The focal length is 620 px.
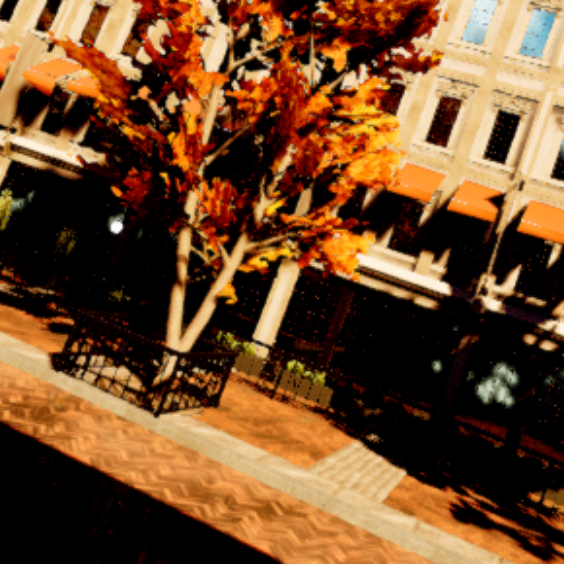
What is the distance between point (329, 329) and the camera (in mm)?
16243

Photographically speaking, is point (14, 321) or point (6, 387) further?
point (14, 321)

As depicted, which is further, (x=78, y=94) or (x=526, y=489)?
(x=78, y=94)

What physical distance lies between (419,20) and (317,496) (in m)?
7.77

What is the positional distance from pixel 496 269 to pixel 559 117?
4.26 meters

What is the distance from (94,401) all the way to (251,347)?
20.7 ft

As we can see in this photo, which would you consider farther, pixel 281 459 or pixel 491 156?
pixel 491 156

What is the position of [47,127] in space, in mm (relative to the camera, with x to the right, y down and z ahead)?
(-7004, -4855, 20285)

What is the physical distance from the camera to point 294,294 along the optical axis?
16747 millimetres

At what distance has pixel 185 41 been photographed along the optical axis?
30.8 ft

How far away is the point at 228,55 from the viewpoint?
1122cm

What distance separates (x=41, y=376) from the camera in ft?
36.0

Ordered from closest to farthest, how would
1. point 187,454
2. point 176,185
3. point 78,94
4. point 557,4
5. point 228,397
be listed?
point 187,454 → point 176,185 → point 228,397 → point 557,4 → point 78,94

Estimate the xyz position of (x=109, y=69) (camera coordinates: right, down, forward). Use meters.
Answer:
(-2.66, -3.42, 10.20)

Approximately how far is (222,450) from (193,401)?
7.53 feet

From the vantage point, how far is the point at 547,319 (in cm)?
1406

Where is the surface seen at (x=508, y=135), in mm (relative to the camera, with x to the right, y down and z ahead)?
(5856, -3798, 15059)

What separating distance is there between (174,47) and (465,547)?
8.36 meters

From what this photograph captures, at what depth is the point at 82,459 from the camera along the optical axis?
8.32 meters

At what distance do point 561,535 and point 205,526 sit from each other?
7.05m

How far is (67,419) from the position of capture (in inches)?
376

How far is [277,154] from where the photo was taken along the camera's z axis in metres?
10.6

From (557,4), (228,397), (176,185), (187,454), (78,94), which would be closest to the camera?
(187,454)
